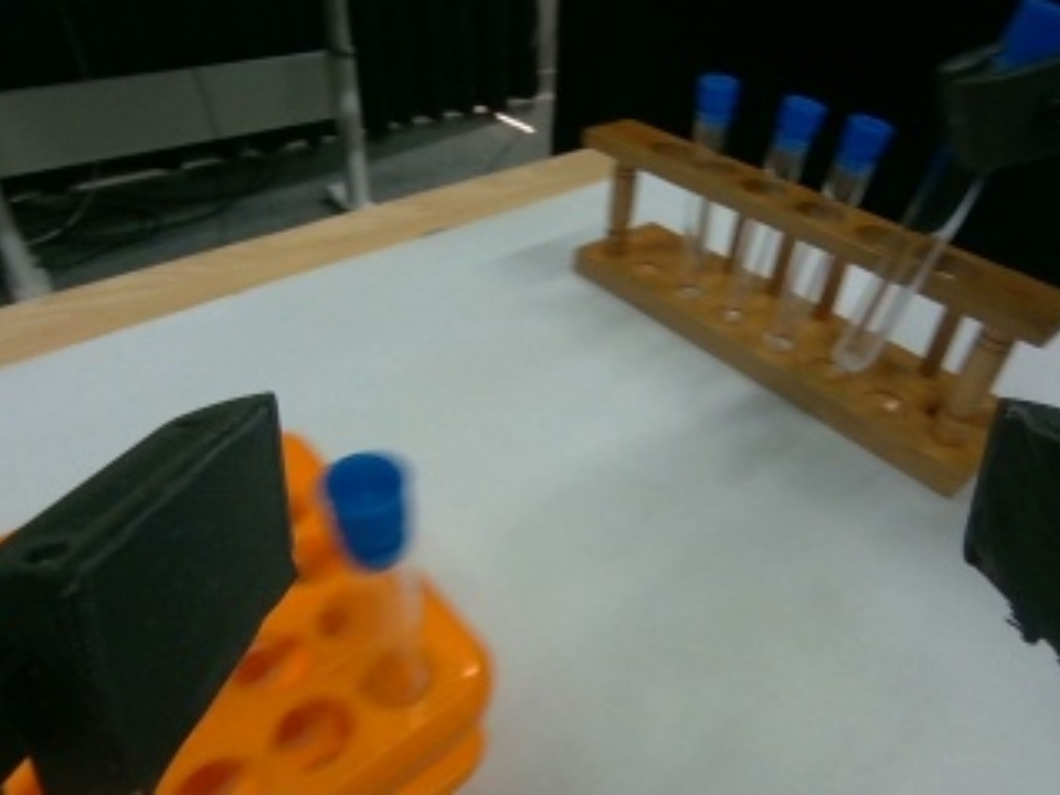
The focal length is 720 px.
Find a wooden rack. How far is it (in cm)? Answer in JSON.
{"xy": [909, 405], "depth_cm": 32.6}
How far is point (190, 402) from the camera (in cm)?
32.1
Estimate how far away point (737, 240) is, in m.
0.40
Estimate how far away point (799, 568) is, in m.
0.27
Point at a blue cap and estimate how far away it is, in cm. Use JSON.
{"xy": [362, 478], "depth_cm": 13.2}
